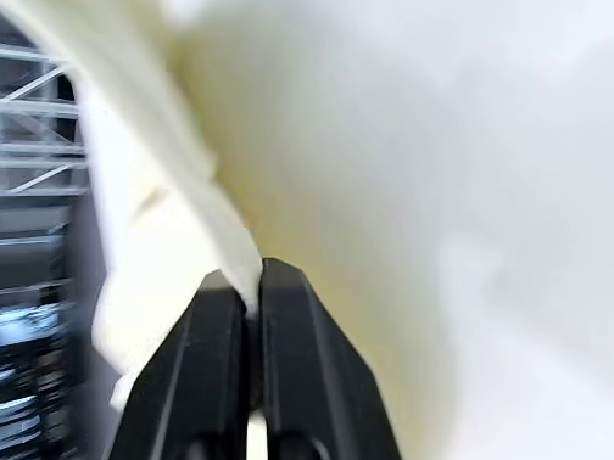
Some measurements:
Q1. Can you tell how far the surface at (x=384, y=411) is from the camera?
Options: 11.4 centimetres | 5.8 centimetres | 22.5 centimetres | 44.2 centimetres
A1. 5.8 centimetres

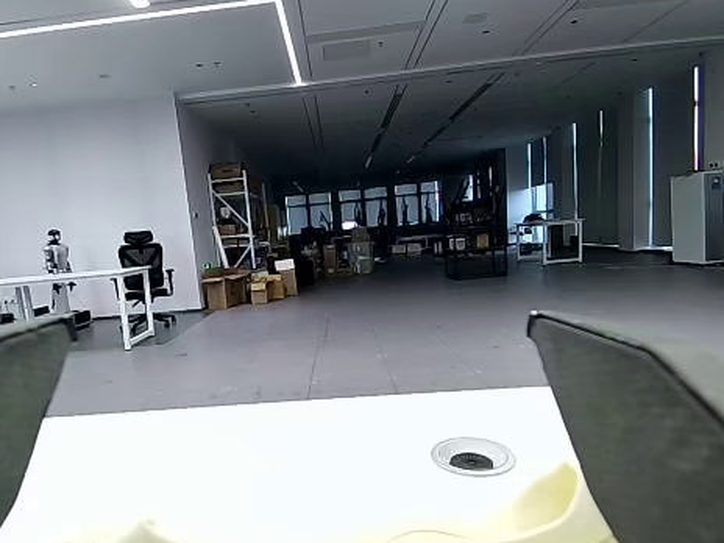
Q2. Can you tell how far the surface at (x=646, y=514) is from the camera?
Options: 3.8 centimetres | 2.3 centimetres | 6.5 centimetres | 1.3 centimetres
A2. 6.5 centimetres

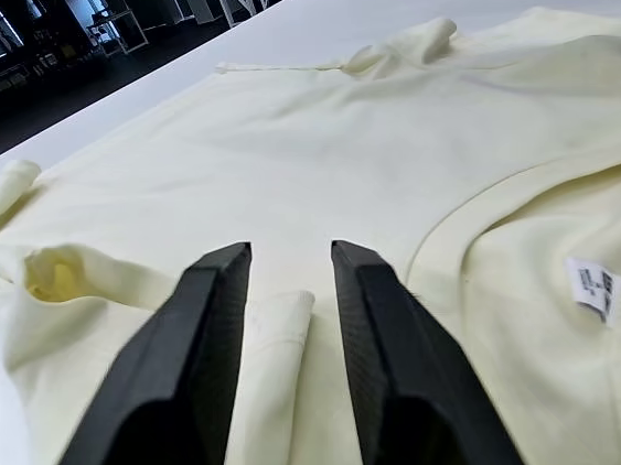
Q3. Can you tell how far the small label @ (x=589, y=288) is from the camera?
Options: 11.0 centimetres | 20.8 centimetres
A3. 11.0 centimetres

